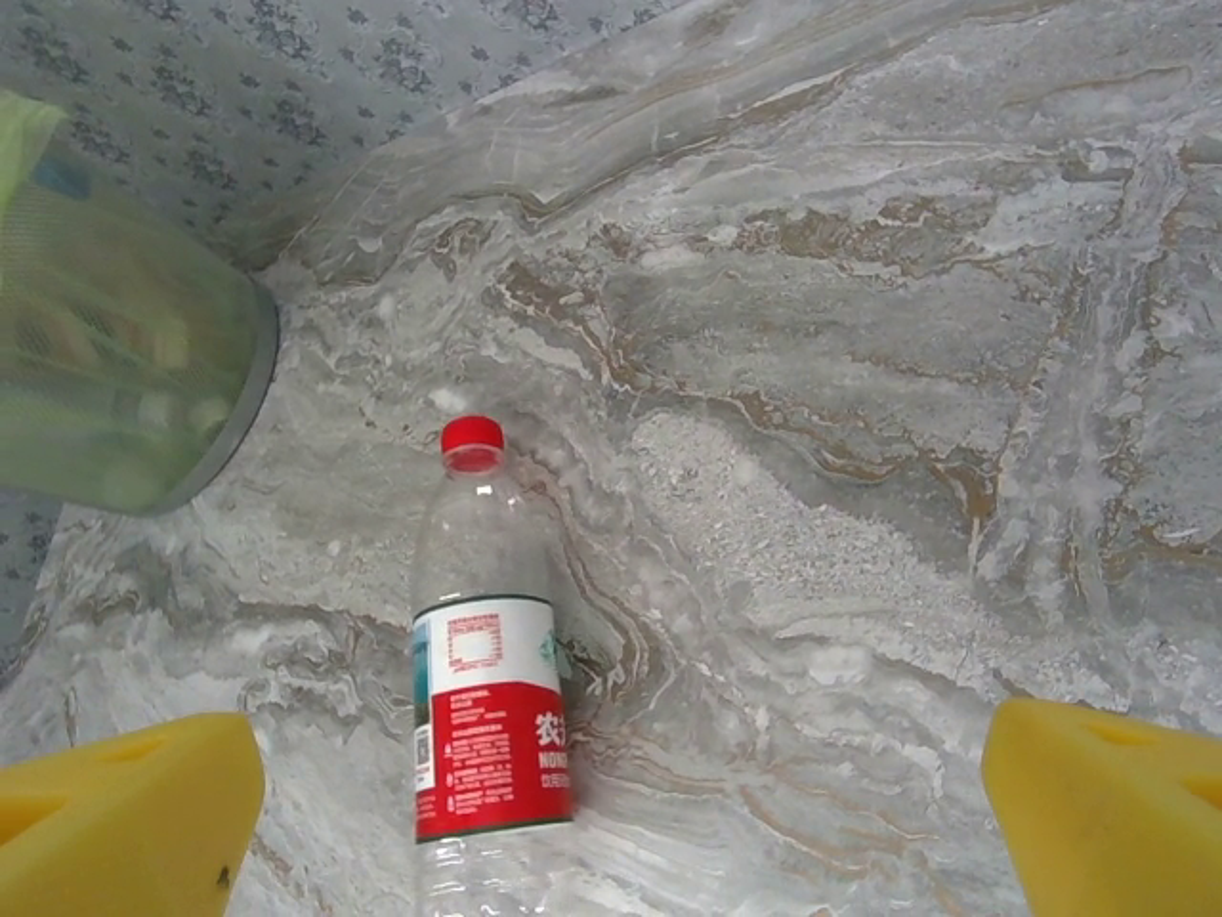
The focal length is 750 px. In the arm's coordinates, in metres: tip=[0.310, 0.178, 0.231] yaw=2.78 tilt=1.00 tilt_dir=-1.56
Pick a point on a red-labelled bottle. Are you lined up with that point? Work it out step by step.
Red-labelled bottle: pixel (489, 711)
Spot straight below the gripper: (925, 791)
Offset right in the image ≈ -0.148 m
Offset up in the image ≈ 0.032 m
Image right, in the arm's axes = (cos(yaw), sin(yaw)) = (cos(2.78), sin(2.78)) = (-0.935, 0.354)
Image up, in the arm's axes = (-sin(yaw), cos(yaw)) = (-0.354, -0.935)
Move = offset right × image right + offset up × image up = -0.148 × (-0.935, 0.354) + 0.032 × (-0.354, -0.935) = (0.127, -0.082) m
Target = tip + move = (0.310, 0.178) + (0.127, -0.082) = (0.437, 0.096) m
Distance to move = √(0.127² + (-0.082)²) = 0.151 m
Lined up (within 0.02 m)? 0.151 ≥ 0.02, so no
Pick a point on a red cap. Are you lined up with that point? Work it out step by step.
Red cap: pixel (472, 440)
Spot straight below the gripper: (925, 791)
Offset right in the image ≈ -0.176 m
Offset up in the image ≈ 0.165 m
Image right, in the arm's axes = (cos(yaw), sin(yaw)) = (cos(2.78), sin(2.78)) = (-0.935, 0.354)
Image up, in the arm's axes = (-sin(yaw), cos(yaw)) = (-0.354, -0.935)
Move = offset right × image right + offset up × image up = -0.176 × (-0.935, 0.354) + 0.165 × (-0.354, -0.935) = (0.106, -0.217) m
Target = tip + move = (0.310, 0.178) + (0.106, -0.217) = (0.416, -0.039) m
Distance to move = √(0.106² + (-0.217)²) = 0.242 m
Lined up (within 0.02 m)? 0.242 ≥ 0.02, so no
